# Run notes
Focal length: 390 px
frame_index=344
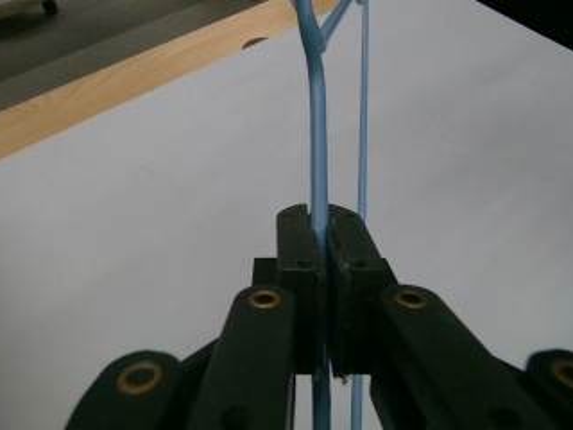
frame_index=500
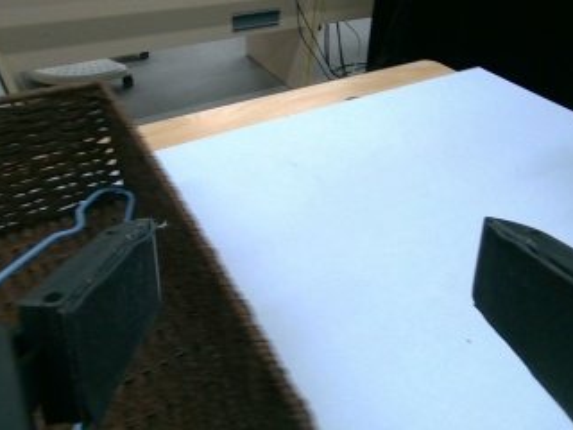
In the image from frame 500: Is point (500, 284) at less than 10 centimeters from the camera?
yes

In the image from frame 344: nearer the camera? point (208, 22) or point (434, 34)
Point (434, 34) is closest.

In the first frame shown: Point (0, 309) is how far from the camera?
The depth is 26.9 centimeters.

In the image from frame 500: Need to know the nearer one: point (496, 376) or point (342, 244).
The nearer one is point (496, 376).

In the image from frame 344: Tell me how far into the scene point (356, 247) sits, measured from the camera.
Depth: 8.2 centimeters.

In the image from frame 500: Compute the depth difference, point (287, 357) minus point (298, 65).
Depth difference is -154.4 centimeters.

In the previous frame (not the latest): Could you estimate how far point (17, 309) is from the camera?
The depth is 26.9 centimeters.

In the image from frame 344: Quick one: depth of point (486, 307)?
I'd say 27.1 centimeters.

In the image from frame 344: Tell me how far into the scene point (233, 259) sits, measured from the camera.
That's 29.1 centimeters.

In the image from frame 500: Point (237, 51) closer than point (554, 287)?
no

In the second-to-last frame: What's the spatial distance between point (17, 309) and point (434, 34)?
I'd say 48.0 centimeters.

